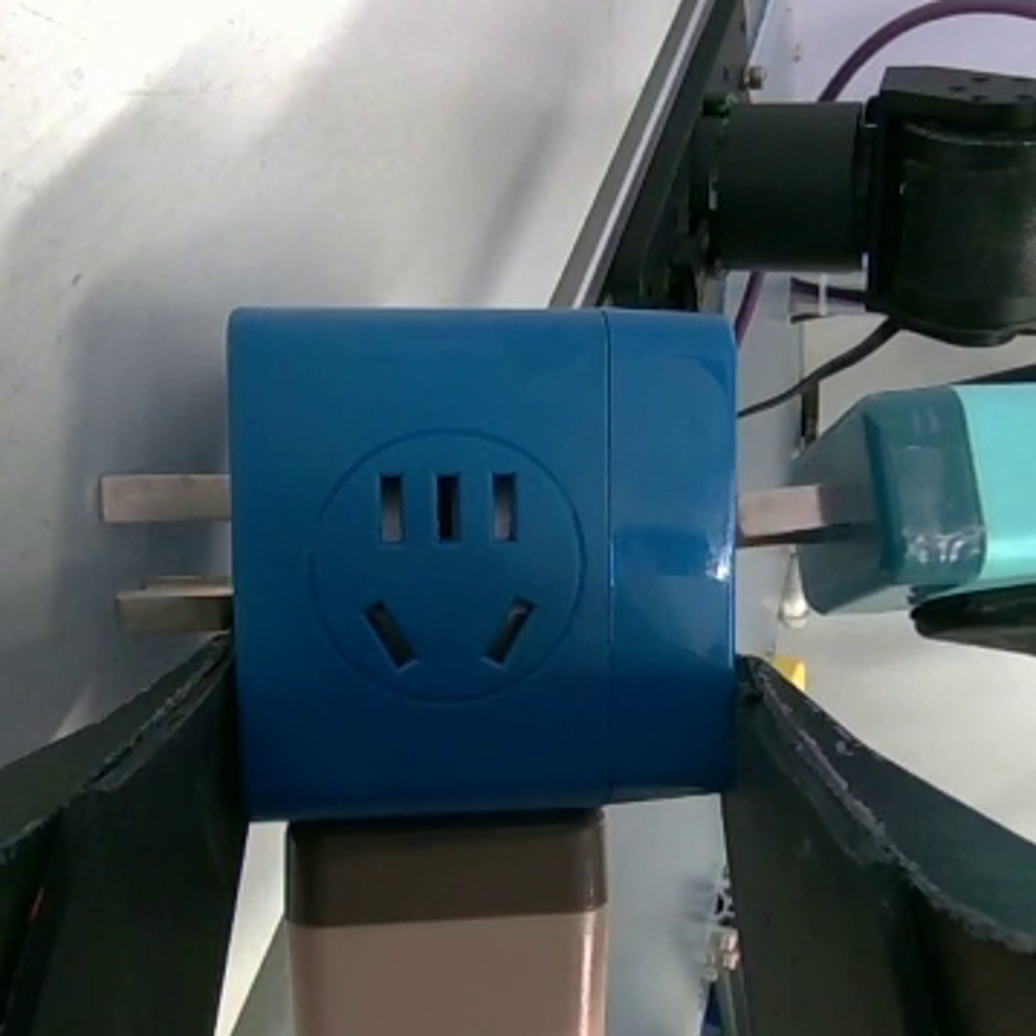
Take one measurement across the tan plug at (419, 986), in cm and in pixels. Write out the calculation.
Physical size ≈ 3.9 cm
Endpoints: (293, 992), (605, 979)
Apparent size = √((605 - 293)² + (992 - 979)²) = 312 px
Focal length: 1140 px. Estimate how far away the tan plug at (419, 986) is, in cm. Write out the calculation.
Depth = focal length × physical size / apparent size = 1140 × 3.9 / 312 = 14.2 cm
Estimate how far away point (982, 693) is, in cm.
101.9
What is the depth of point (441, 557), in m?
0.129
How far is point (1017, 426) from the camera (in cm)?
15.1
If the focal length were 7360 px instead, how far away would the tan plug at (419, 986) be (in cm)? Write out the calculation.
Depth = focal length × physical size / apparent size = 7360 × 3.9 / 312 = 92.0 cm
